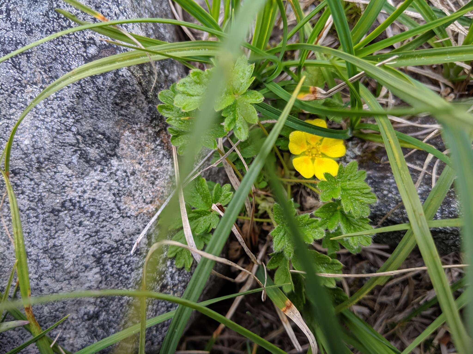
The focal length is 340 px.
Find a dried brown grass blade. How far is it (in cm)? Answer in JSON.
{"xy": [380, 272], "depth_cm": 10.1}
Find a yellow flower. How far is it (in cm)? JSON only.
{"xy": [315, 152], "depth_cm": 12.4}
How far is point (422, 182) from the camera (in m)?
0.12
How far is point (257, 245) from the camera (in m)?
0.14
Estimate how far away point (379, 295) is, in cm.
13.6
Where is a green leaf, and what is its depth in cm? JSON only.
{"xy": [185, 122], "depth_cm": 10.5}
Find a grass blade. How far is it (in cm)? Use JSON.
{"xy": [406, 240], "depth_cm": 10.0}
